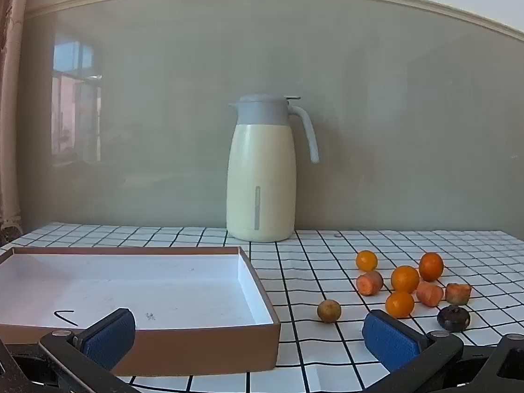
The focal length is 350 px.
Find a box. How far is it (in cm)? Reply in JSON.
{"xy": [203, 311], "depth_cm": 38.2}
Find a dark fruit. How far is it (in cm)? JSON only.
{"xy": [454, 317], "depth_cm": 32.8}
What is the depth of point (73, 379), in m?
0.070
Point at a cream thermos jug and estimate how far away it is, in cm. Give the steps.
Position in the image: (262, 178)
Edges: (269, 241), (276, 96)
Span in the image = √((276 - 269)² + (241 - 96)²) = 145 px
True span ≈ 26.9 cm
Distance from the camera = focal length · true span / span in the image = 350 · 26.9 / 145 = 64.9 cm
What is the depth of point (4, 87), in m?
0.606
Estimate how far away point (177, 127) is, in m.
0.719
